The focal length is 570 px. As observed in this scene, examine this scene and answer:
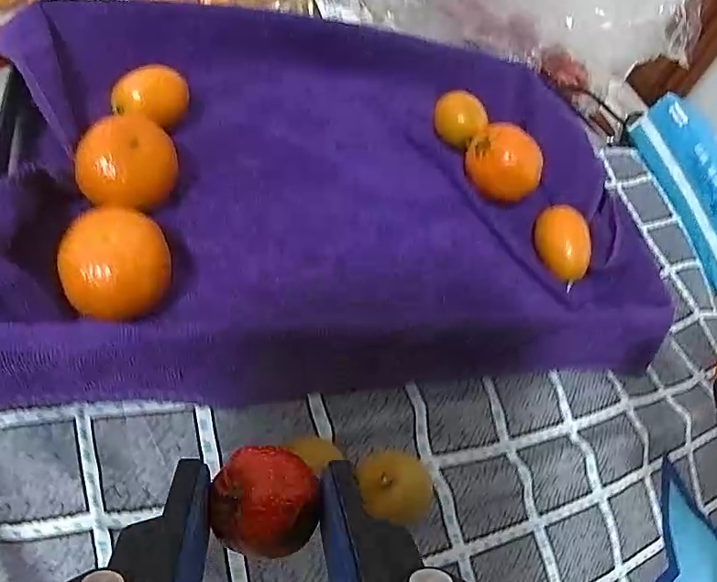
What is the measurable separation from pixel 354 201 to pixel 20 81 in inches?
6.49

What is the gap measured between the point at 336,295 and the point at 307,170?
0.07 m

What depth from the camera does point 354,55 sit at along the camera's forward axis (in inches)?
12.53

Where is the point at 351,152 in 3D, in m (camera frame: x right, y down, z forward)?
(-0.002, -0.072, 0.289)

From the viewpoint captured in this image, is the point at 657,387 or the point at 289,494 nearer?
the point at 289,494

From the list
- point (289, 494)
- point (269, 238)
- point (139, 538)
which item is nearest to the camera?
point (139, 538)

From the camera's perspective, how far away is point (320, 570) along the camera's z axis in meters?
0.17

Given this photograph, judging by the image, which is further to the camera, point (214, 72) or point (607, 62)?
point (607, 62)

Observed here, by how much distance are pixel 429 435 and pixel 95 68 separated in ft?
0.78

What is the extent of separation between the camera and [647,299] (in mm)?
288

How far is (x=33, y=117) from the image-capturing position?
0.20 m

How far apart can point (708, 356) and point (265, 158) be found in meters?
0.30

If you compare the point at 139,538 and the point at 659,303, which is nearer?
the point at 139,538

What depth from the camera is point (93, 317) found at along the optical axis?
172mm

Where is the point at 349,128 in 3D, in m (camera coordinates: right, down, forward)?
(-0.003, -0.089, 0.301)

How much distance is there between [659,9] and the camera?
42.9 cm

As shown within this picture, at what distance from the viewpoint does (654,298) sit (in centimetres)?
28.6

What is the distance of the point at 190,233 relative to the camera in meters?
0.22

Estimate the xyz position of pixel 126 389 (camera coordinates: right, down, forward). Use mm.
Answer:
(-75, 32, 169)

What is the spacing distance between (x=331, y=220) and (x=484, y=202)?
0.10m

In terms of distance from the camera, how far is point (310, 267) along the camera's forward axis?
0.24 metres

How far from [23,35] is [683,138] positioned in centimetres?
44.9

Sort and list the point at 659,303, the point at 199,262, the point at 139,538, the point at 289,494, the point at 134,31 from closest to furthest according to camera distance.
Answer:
the point at 139,538
the point at 289,494
the point at 199,262
the point at 134,31
the point at 659,303
